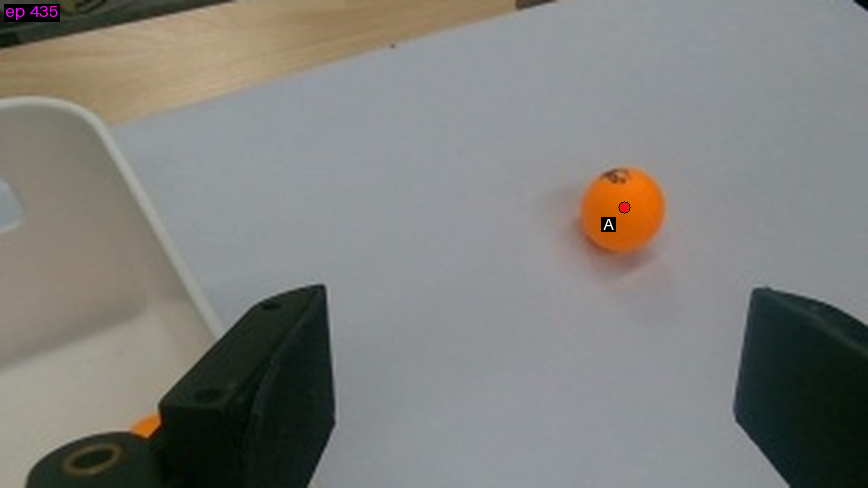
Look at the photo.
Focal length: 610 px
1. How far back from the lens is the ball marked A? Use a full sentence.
Measured from the camera, the ball marked A is 285 mm away.
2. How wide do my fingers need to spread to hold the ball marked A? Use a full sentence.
The ball marked A is roughly 40 mm across.
